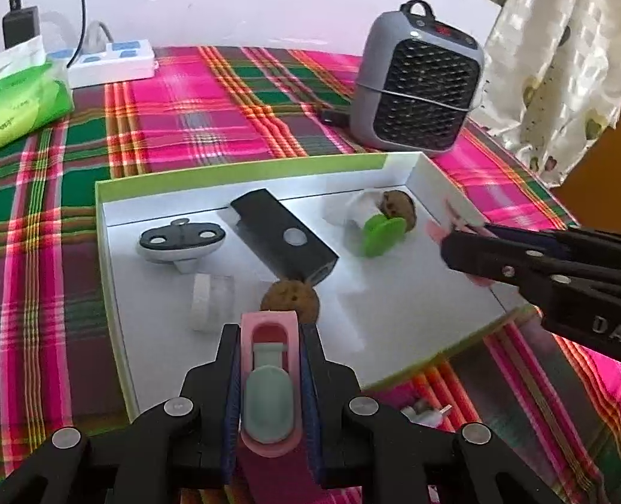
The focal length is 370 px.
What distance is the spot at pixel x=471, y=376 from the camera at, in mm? Roughly 195 millimetres from the viewpoint.
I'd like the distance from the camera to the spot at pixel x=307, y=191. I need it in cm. It's 25.3 centimetres away.
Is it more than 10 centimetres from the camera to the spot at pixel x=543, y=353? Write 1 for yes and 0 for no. 1
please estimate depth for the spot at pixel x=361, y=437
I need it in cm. The depth is 7.4 centimetres.
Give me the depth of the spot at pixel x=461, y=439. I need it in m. Roughly 0.067 metres.
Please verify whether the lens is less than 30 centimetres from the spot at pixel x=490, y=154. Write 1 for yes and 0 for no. 0
